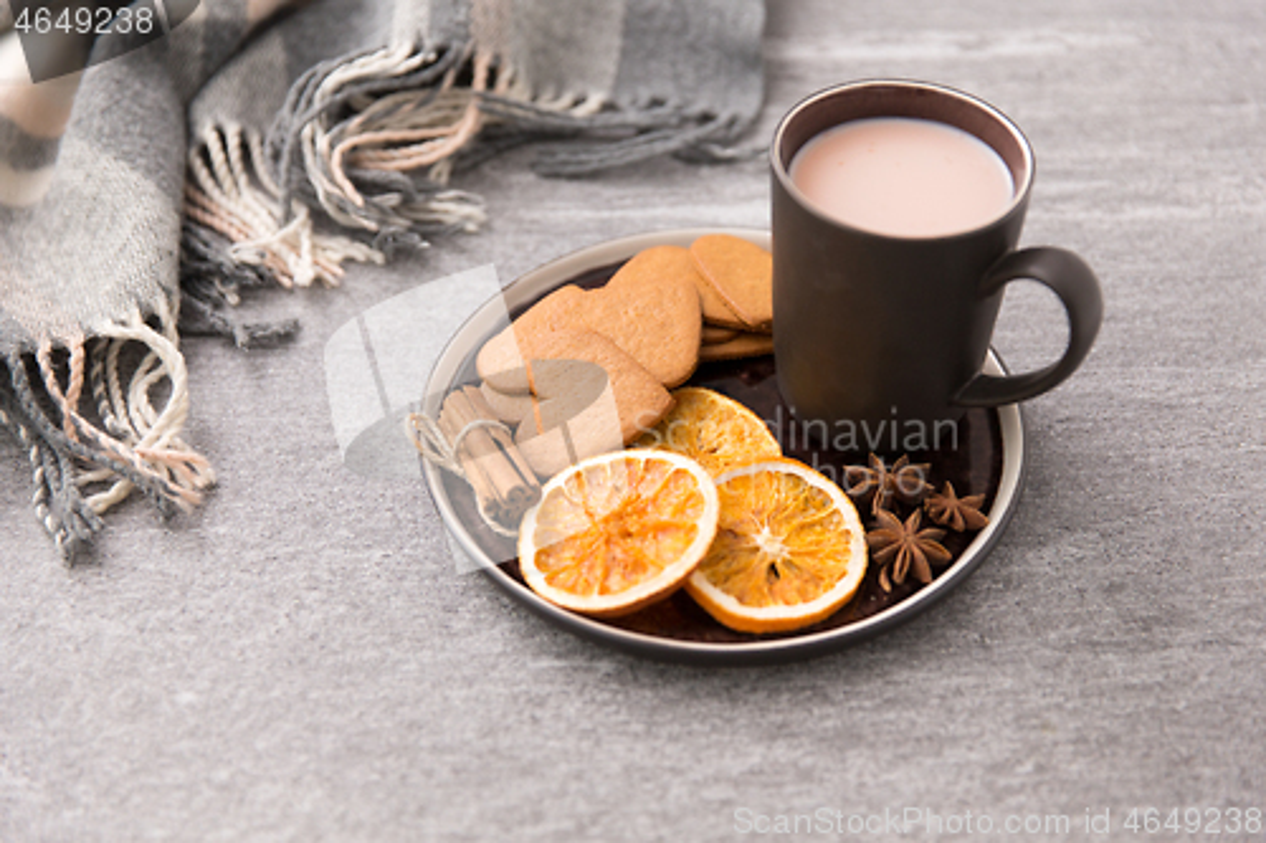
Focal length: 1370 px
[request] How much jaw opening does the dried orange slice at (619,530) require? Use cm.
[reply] Something like 6.5 centimeters.
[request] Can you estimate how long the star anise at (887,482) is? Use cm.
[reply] It's 2.5 centimeters long.
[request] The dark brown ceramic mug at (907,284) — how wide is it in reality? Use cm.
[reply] The dark brown ceramic mug at (907,284): about 9.6 centimeters.
